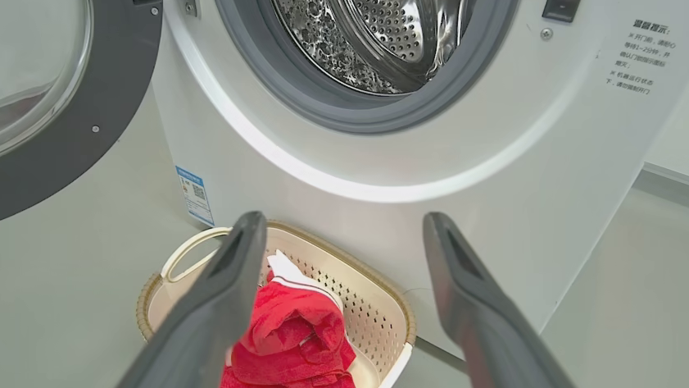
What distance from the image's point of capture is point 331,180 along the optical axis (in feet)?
1.622

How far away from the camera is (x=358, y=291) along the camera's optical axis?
0.512 metres

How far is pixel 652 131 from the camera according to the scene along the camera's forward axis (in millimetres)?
300

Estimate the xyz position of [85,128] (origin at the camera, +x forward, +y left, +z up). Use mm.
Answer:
(424, 281, 71)

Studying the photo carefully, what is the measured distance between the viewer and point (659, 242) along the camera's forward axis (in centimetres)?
79.9

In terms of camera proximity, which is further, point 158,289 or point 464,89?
point 158,289

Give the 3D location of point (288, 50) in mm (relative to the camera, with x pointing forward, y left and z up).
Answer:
(515, 71, 181)

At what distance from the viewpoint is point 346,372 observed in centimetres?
49.4

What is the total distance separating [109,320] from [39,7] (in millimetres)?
429

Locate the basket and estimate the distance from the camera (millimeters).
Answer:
(371,298), 500 millimeters

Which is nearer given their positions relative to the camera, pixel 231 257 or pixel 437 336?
pixel 231 257

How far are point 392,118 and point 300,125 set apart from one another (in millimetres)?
122

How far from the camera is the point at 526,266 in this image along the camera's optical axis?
1.338 ft

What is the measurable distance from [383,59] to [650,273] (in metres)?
0.634

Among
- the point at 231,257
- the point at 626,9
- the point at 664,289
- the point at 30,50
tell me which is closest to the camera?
the point at 231,257

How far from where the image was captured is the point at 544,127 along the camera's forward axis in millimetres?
337

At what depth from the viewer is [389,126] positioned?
1.392 ft

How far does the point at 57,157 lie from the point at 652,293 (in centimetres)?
91.3
